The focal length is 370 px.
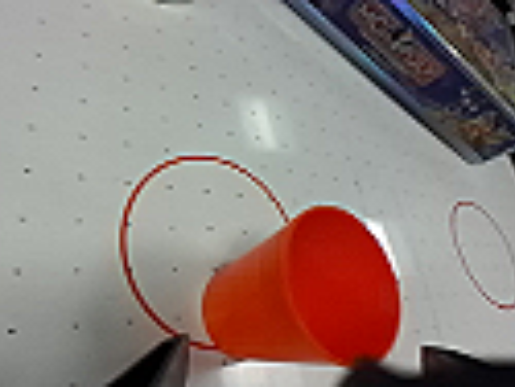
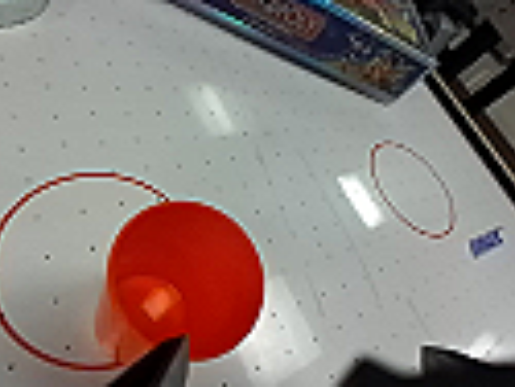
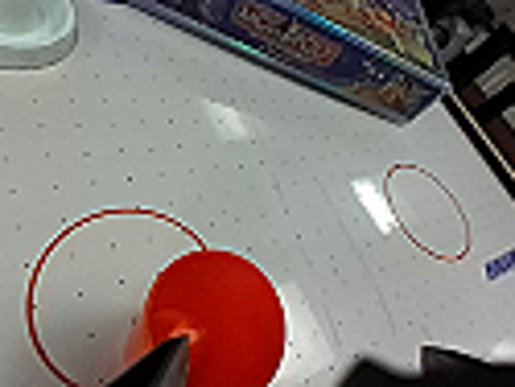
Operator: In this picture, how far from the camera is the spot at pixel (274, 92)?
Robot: 16.6 in.
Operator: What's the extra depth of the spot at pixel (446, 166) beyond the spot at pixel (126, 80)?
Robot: 7.3 in.
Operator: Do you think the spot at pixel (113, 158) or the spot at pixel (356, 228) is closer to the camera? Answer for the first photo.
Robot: The spot at pixel (356, 228).
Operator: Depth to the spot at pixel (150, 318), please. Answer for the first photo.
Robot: 7.5 in.
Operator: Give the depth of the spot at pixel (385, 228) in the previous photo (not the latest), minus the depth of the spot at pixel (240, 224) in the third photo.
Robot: 2.6 in.
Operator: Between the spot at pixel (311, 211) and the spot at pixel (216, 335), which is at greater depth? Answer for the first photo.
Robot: The spot at pixel (216, 335).
